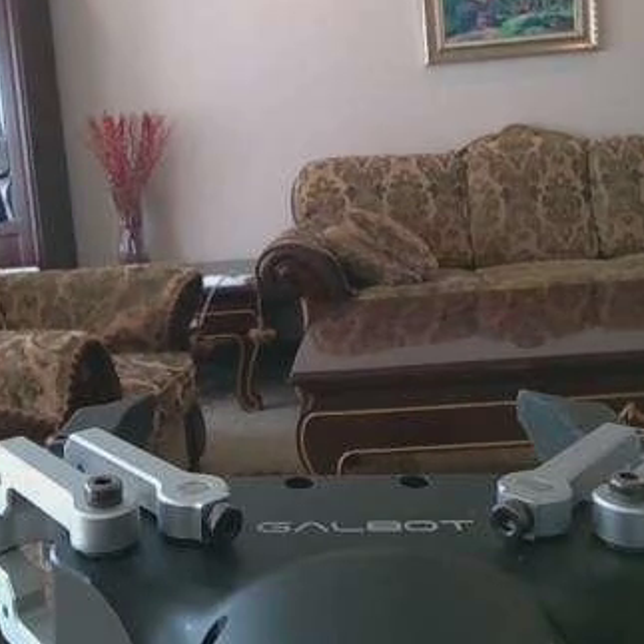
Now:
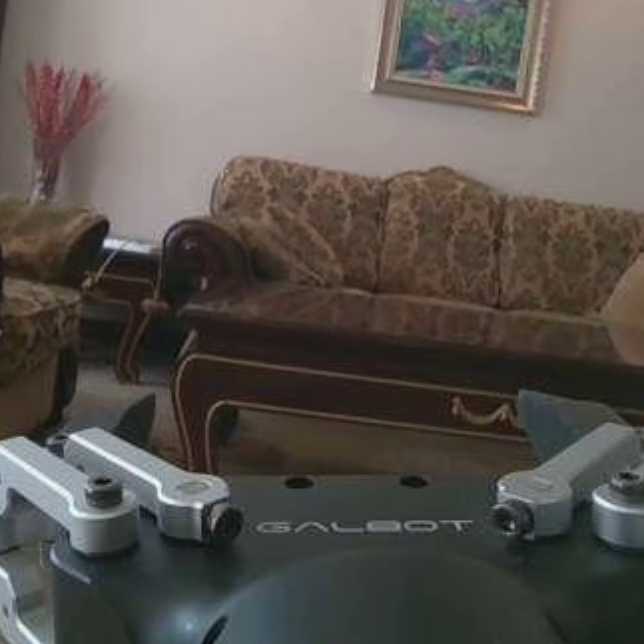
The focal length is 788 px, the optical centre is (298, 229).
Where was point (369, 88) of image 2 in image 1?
[424, 62]
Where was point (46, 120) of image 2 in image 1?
[119, 168]
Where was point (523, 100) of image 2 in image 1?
[584, 36]
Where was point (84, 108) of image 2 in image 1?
[152, 147]
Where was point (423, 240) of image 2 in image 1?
[511, 205]
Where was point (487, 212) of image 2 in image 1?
[570, 163]
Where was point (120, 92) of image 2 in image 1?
[182, 123]
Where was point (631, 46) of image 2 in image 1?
out of view
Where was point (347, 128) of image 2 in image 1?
[410, 107]
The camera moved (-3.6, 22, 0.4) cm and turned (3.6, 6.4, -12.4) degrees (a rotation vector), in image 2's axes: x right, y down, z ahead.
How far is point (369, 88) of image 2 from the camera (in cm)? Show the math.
Match in image 1: (424, 62)
Lens distortion: small
Without the rotation = (424, 62) rotated by (-3.6, -6.4, 12.4) degrees = (362, 135)
Shift in y = 135 − 88 = 47 px
Pixels from centre = 135 − 229 = -94 px
Depth = (focal length × move down − pixels from centre × move ahead) ÷ shift = (788 × 22 − (-94) × 0.4) ÷ 47 = (17336 − (-37.6)) ÷ 47 = 17373.6 ÷ 47 = 369.7 cm
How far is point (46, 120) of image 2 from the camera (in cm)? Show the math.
Match in image 1: (119, 168)
Lens distortion: small
Without the rotation = (119, 168) rotated by (-3.6, -6.4, 12.4) degrees = (38, 169)
Shift in y = 169 − 120 = 49 px
Pixels from centre = 169 − 229 = -60 px
Depth = (focal length × move down − pixels from centre × move ahead) ÷ shift = (788 × 22 − (-60) × 0.4) ÷ 49 = (17336 − (-24)) ÷ 49 = 17360 ÷ 49 = 354.3 cm
